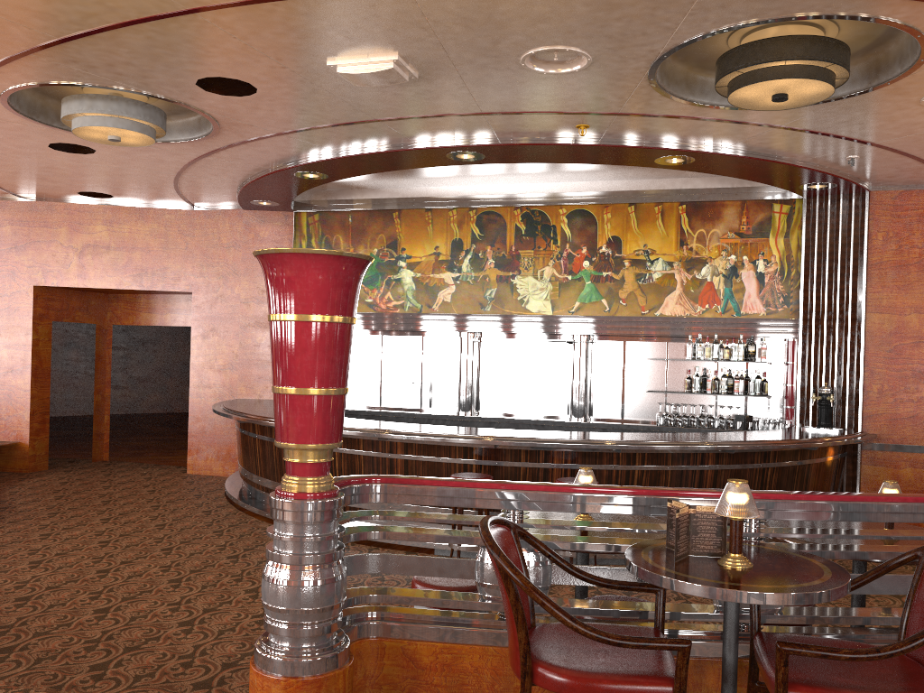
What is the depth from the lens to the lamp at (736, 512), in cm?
237.4
